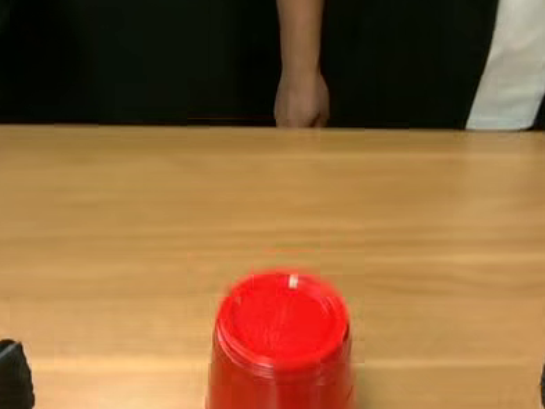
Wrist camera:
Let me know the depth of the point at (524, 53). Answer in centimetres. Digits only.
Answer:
65.4
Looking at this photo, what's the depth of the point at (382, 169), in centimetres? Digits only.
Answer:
58.0
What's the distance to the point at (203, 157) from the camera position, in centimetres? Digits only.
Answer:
59.3
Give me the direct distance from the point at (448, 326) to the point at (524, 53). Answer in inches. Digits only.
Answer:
16.4
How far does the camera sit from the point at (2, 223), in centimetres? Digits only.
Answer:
48.9
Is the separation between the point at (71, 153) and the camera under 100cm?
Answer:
yes
